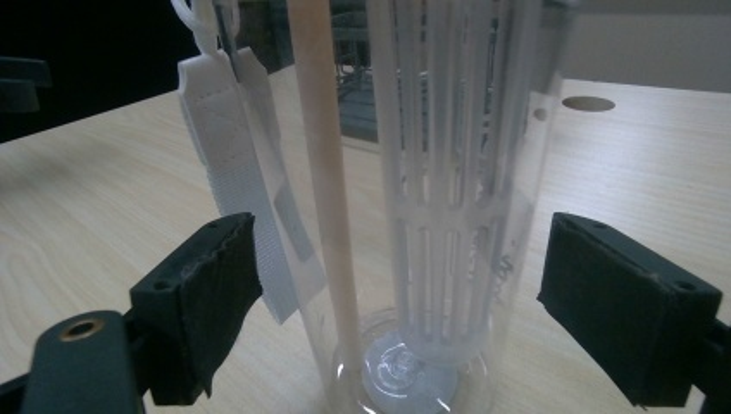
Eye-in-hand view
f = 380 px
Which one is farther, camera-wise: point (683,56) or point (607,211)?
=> point (683,56)
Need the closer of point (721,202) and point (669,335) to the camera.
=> point (669,335)
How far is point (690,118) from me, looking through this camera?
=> approximately 34.8 centimeters
